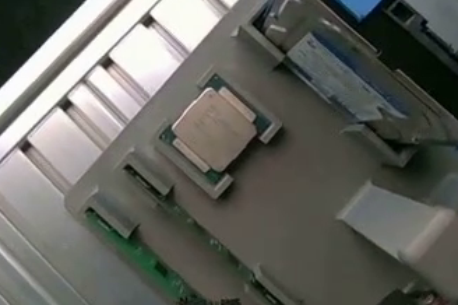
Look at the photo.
Suppose the lens faces north horizontally: is the grey tray seen at [298, 203] more to the west or east of the image centre? east
To push the grey tray seen at [298, 203] out of the shot without it ever being centred, should the camera turn right or left? left
